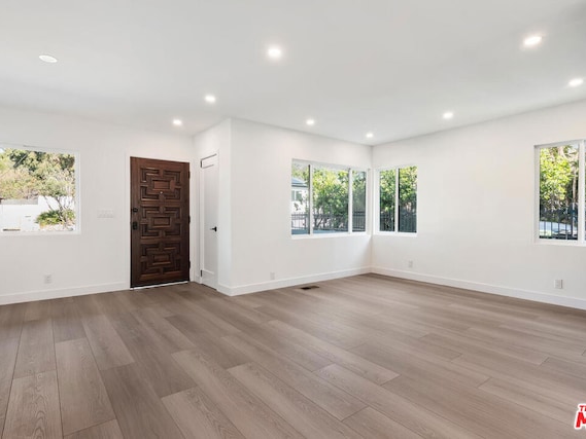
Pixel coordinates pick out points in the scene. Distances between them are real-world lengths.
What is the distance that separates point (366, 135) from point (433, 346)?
4.06 meters

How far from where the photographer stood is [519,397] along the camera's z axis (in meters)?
2.19

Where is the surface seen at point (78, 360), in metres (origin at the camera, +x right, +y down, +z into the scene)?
(-1.82, 1.20, 2.78)

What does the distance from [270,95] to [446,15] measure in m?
2.14

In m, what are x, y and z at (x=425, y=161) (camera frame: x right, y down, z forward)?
(2.45, -1.06, 5.98)

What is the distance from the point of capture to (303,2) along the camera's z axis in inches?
90.0

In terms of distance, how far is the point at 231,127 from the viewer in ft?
16.2

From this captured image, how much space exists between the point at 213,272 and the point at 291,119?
2840 millimetres

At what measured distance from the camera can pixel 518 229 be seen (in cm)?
477

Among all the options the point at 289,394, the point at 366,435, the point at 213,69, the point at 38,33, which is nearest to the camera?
the point at 366,435

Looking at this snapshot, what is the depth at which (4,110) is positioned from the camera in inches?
177

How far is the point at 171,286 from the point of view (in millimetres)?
5663

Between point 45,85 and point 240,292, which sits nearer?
point 45,85

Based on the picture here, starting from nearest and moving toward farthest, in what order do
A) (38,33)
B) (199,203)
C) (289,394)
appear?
(289,394) < (38,33) < (199,203)

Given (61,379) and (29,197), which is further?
(29,197)

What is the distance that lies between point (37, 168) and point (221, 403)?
4683mm

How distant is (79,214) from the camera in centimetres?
502

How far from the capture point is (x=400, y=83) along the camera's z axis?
369 cm

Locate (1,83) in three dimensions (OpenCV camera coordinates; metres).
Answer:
(-3.28, -1.53, 3.67)

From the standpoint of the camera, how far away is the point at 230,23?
2.53 meters

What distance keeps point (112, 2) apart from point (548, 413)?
395 centimetres

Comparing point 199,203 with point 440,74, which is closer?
point 440,74

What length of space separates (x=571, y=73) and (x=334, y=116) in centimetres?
275
